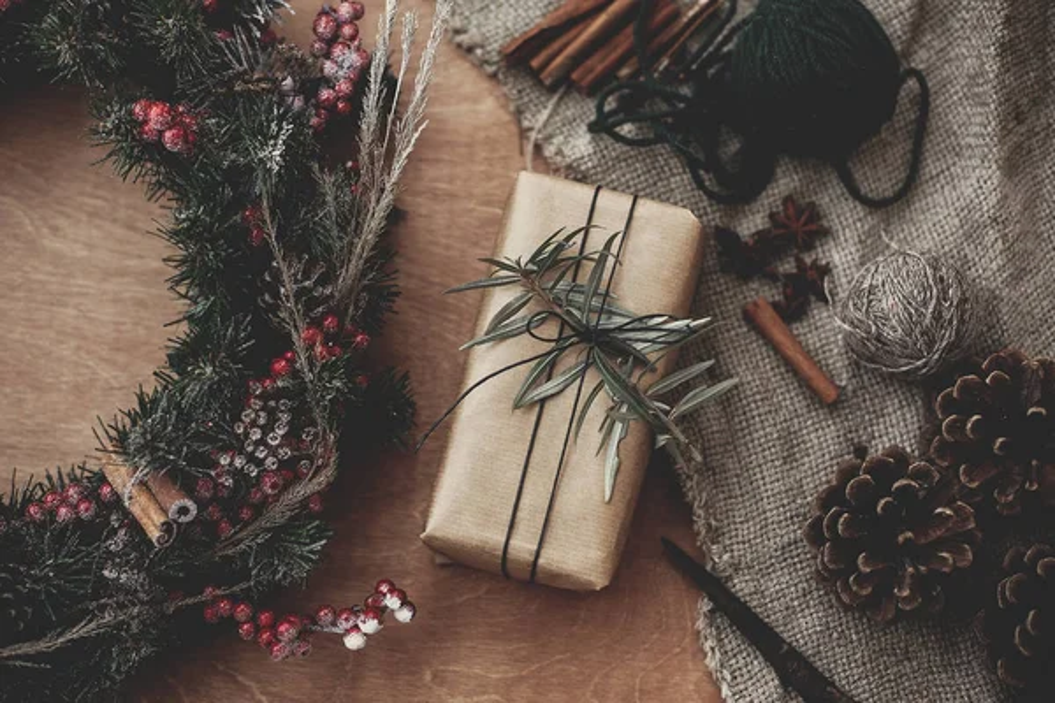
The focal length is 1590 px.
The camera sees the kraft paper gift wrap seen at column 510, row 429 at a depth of 781 mm.
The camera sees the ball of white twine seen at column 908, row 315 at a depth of 773 mm.
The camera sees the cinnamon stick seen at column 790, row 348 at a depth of 820 mm.
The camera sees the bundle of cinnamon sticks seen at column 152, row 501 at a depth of 747 mm.
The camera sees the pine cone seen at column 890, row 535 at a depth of 774 mm.
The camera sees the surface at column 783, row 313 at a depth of 828 mm.
